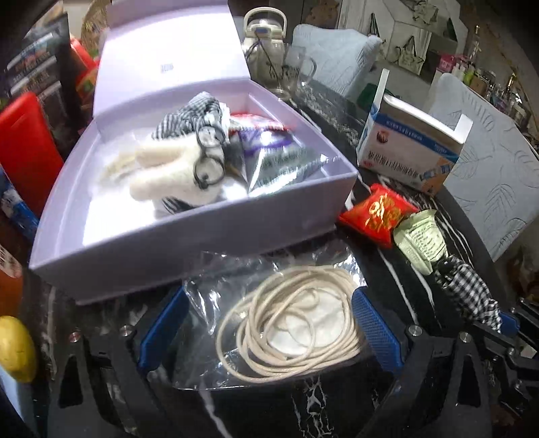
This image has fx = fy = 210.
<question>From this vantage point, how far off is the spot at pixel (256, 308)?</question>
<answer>11.4 cm.</answer>
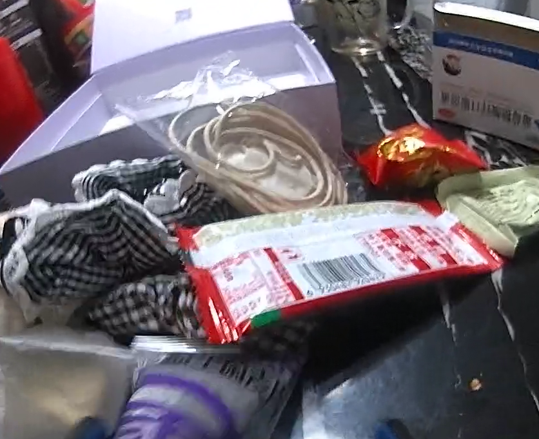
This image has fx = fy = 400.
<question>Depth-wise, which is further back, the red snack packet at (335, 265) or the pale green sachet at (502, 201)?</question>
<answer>The pale green sachet.</answer>
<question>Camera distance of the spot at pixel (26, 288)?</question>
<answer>12.3 cm.</answer>
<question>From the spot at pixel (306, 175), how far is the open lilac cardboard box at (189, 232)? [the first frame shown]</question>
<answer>7.3 cm.</answer>
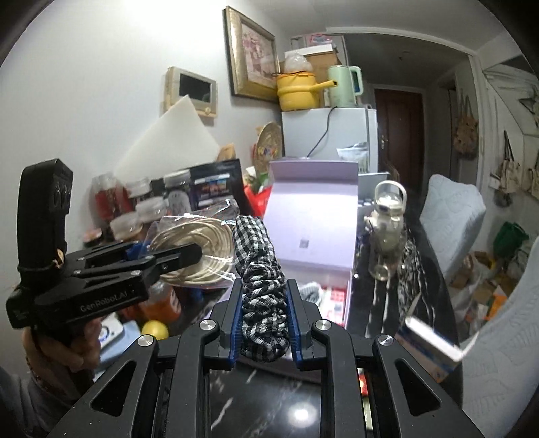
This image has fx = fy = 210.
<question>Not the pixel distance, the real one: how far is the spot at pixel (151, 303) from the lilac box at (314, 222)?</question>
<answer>37.9 cm.</answer>
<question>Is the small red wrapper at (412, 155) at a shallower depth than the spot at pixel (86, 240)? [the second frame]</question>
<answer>No.</answer>
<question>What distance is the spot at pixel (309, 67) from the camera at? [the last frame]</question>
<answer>79.4 cm.</answer>
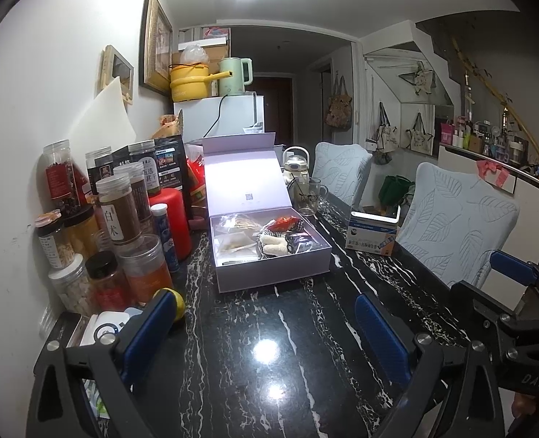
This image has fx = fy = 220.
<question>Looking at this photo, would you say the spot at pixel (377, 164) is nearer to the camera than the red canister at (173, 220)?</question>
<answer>No.</answer>
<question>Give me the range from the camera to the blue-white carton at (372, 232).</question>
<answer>47.2 cm.</answer>
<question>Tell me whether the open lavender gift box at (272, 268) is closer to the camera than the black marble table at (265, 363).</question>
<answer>No.</answer>
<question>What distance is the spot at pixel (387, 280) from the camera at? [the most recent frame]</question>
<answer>39.8 cm.</answer>
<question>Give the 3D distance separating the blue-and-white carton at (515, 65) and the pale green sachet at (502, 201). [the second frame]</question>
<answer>11.2 cm.</answer>
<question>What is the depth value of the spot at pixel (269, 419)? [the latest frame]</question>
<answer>17.6 cm.</answer>
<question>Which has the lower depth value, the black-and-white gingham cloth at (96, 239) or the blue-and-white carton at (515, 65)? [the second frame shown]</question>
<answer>The black-and-white gingham cloth.</answer>
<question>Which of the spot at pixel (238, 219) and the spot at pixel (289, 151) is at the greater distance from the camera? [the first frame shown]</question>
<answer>The spot at pixel (289, 151).</answer>
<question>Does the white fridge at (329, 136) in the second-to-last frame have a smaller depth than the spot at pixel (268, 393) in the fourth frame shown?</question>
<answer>No.</answer>
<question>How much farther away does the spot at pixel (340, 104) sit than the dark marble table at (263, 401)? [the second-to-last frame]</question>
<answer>64.3 cm.</answer>
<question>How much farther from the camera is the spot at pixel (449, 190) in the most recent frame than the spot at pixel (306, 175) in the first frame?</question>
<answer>46.3 cm.</answer>
